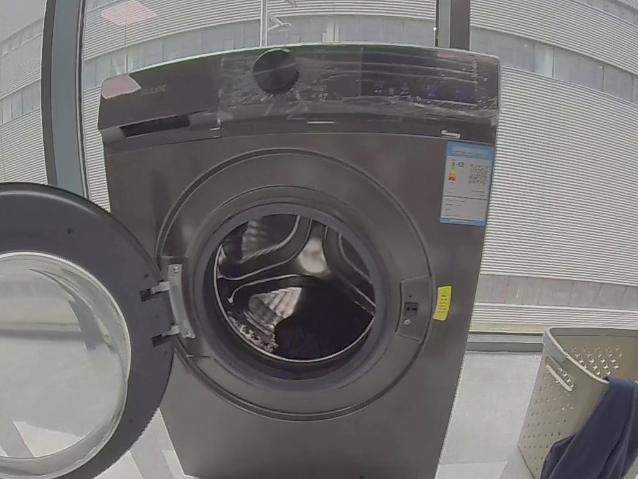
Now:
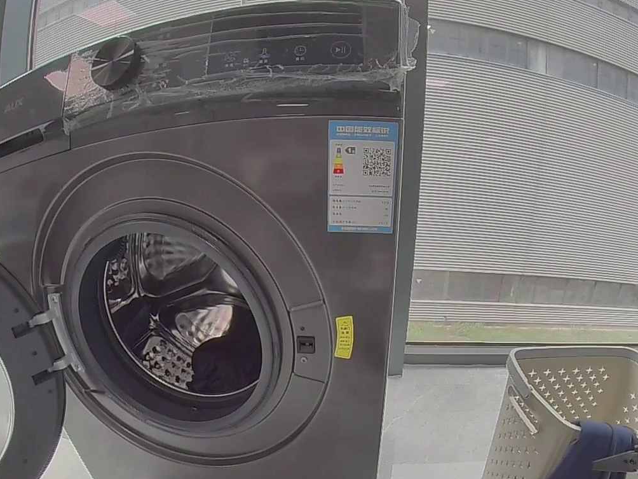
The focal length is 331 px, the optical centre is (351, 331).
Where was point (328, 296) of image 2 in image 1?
[434, 271]
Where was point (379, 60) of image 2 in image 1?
[485, 102]
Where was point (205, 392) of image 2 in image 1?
[298, 358]
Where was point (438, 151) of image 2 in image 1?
hidden
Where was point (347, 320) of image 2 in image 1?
[447, 289]
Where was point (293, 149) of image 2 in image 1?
[420, 160]
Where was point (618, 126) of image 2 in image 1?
[628, 138]
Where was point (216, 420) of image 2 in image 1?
[315, 379]
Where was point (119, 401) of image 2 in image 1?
[222, 365]
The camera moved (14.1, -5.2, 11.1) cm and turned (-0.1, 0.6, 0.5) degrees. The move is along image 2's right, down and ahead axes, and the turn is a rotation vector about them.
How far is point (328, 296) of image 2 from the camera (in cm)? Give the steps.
In image 1: (434, 271)
Lens distortion: small
Without the rotation = (434, 271) rotated by (0.1, -0.6, -0.5) degrees = (430, 270)
Disparity in x = 430 - 328 = 102 px
Pixels from centre = 430 - 351 = 79 px
Depth = (focal length * move right - pixels from centre * move ahead) / disparity = (331 * 14.1 - 79 * 11.1) / 102 = (4667.1 - 876.9) / 102 = 3790.2 / 102 = 37.2 cm
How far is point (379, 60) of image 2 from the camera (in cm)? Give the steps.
In image 1: (485, 102)
Lens distortion: too large to triangulate
Depth: about 24.7 cm
